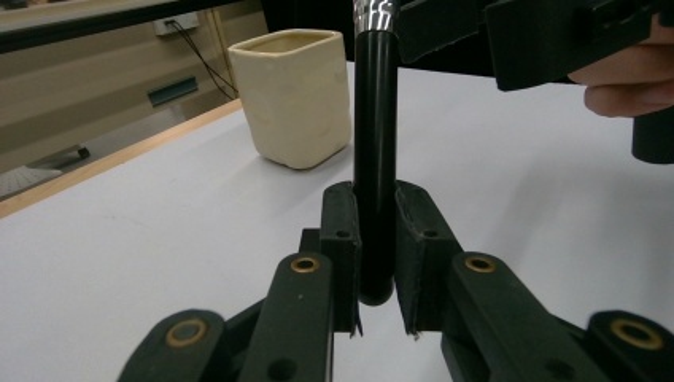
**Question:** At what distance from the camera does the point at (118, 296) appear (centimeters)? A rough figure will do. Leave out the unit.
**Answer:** 22

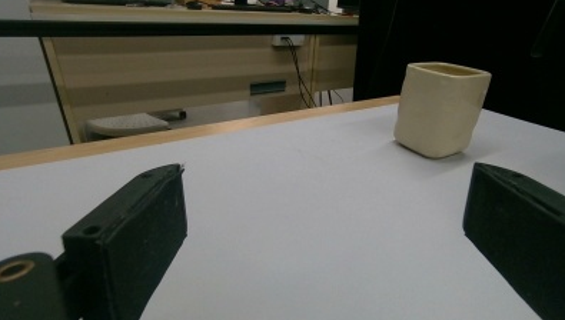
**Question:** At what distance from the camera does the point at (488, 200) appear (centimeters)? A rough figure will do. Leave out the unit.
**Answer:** 8

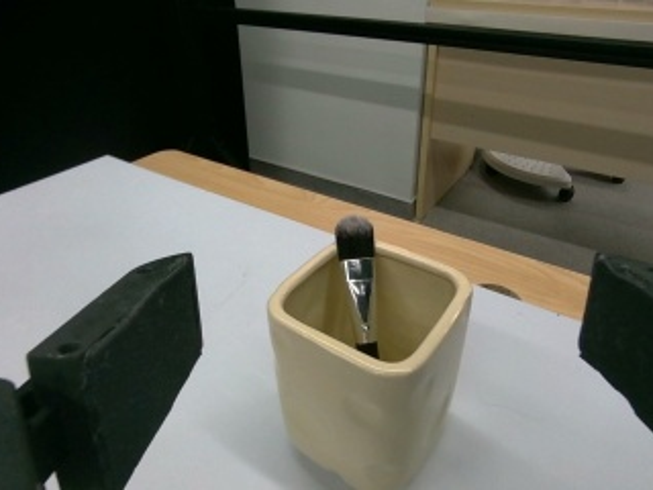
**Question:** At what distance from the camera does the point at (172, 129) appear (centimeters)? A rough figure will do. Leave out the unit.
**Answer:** 146

